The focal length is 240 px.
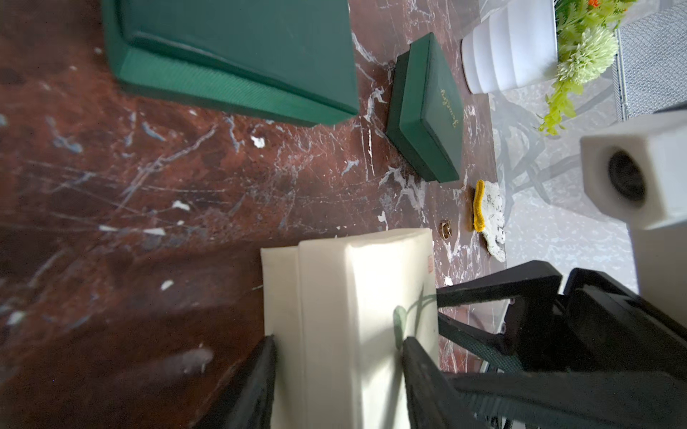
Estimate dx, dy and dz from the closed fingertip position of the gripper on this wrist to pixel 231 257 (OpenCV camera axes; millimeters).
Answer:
(-45, -34, 3)

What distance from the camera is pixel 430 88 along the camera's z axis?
0.180 metres

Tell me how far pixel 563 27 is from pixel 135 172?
19.89 inches

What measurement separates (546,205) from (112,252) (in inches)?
29.35

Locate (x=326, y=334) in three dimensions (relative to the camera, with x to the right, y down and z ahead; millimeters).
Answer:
(-5, 35, 75)

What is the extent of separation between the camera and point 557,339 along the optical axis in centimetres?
13.8

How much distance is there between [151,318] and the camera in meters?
0.078

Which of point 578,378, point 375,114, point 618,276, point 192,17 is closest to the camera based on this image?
point 192,17

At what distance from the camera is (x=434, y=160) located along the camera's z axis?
0.206 metres

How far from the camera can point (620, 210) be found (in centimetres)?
9.8

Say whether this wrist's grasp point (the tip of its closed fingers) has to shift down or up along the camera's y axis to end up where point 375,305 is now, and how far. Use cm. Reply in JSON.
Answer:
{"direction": "up", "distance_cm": 2.2}

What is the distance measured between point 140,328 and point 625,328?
17.6 centimetres

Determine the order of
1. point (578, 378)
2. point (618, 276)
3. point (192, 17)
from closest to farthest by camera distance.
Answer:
point (192, 17), point (578, 378), point (618, 276)

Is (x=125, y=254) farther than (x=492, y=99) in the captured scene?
No

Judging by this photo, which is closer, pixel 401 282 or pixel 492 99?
pixel 401 282

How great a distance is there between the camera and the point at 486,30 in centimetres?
37.5

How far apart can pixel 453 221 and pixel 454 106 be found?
142 millimetres

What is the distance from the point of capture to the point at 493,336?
0.154 meters

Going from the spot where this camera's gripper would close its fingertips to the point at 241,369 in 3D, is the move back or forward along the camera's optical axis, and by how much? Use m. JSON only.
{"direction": "back", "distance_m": 0.020}

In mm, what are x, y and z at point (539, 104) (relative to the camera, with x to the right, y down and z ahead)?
(458, -237, 557)

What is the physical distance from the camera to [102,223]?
0.071 meters

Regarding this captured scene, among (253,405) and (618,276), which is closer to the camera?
(253,405)

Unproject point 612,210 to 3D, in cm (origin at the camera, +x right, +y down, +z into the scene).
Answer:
(11.4, -0.1, 10.1)

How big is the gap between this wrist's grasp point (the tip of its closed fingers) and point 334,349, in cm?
2.4

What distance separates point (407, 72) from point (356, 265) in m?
0.180

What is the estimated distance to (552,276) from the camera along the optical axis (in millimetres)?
128

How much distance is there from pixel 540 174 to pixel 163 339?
735 millimetres
